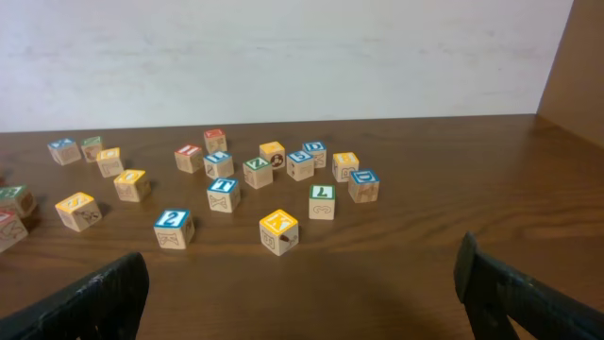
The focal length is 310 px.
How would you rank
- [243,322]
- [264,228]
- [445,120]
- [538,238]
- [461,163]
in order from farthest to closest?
1. [445,120]
2. [461,163]
3. [538,238]
4. [264,228]
5. [243,322]

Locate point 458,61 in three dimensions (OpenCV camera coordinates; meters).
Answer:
(0.307, -0.206, 0.586)

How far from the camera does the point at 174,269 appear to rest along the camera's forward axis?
1.000 ft

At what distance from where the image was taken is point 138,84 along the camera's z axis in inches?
22.21

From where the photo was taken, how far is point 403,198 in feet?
1.316

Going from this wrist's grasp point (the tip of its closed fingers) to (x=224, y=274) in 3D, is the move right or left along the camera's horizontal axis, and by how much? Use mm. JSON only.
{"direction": "left", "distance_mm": 73}

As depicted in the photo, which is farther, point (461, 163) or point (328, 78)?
point (328, 78)

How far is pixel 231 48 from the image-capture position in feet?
1.787

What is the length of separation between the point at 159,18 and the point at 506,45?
633 mm

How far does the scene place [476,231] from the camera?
346 millimetres

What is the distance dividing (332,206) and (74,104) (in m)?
0.540

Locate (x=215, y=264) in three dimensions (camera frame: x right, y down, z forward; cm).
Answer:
(-8.5, 9.8, 31.0)

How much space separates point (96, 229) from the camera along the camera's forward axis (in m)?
0.354

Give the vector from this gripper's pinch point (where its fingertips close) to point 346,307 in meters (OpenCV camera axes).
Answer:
(0.042, 0.086, 0.172)

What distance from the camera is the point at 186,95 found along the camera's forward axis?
58.2 centimetres

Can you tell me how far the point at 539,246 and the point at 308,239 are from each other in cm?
24.8

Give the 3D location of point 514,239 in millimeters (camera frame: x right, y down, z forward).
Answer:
(238, 78, 335)

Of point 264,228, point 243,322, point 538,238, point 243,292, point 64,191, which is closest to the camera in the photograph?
point 243,322

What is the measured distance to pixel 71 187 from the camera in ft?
1.405

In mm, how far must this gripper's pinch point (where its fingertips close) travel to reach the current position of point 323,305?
195

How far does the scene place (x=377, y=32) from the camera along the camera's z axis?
54.9 centimetres

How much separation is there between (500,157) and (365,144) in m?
0.216

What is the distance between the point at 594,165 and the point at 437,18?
34.3 centimetres

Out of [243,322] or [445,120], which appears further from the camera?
[445,120]

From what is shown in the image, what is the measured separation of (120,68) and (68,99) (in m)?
0.125

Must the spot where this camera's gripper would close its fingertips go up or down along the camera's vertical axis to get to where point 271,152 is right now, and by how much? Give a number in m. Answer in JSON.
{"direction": "up", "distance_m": 0.058}

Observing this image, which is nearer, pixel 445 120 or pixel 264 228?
pixel 264 228
